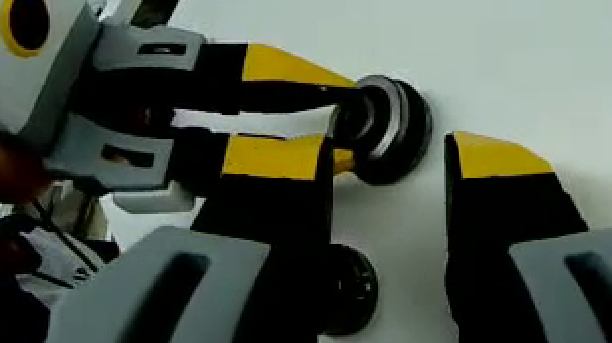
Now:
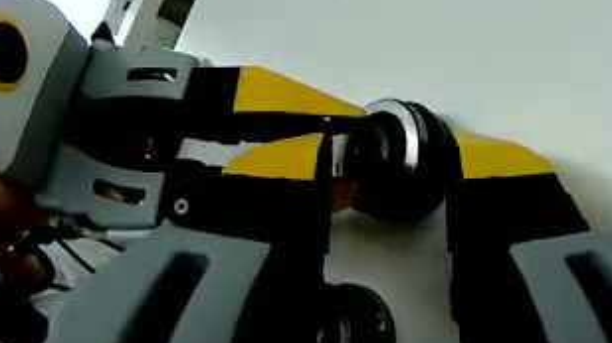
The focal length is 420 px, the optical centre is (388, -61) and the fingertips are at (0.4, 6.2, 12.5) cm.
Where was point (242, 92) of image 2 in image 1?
[249, 65]
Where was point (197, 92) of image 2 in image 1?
[205, 64]
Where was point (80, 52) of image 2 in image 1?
[92, 26]
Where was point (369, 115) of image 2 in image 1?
[360, 88]
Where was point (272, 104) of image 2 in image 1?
[276, 75]
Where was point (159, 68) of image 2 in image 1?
[168, 43]
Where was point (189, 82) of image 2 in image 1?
[198, 55]
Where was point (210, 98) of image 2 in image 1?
[219, 69]
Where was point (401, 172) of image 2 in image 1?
[385, 139]
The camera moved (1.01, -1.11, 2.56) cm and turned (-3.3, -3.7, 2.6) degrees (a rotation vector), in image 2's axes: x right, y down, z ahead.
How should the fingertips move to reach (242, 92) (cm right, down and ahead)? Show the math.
Same point in image 1: (249, 65)
Lens distortion: large, but it has little effect on this depth
With the camera's turn undone = (249, 65) rotated by (3.3, 3.7, -2.6) degrees = (285, 42)
Disparity in y = 42 - 92 = -50 px
Pixels from centre = 42 - (-61) = 103 px
Depth = (focal length * move down - pixels from centre * move ahead) / disparity = (420 * (-1.11) - 103 * 2.56) / (-50) = (-466.2 - 263.68) / (-50) = -729.88 / (-50) = 14.6 cm
Right of the camera: about -5.6 cm
Down from the camera: about 5.8 cm
Offset = (right, down, depth) - fingertips = (-5.6, 5.8, 14.6) - (0.4, 6.2, 12.5) = (-6.0, -0.4, 2.1) cm
Between the fingers? no
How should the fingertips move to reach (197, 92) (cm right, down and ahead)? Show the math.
Same point in image 1: (205, 64)
Lens distortion: too large to triangulate
Depth: about 13.8 cm
Right of the camera: about -7.1 cm
Down from the camera: about 5.7 cm
Offset = (right, down, depth) - fingertips = (-7.1, 5.7, 13.8) - (0.4, 6.2, 12.5) = (-7.5, -0.5, 1.3) cm
Between the fingers? no
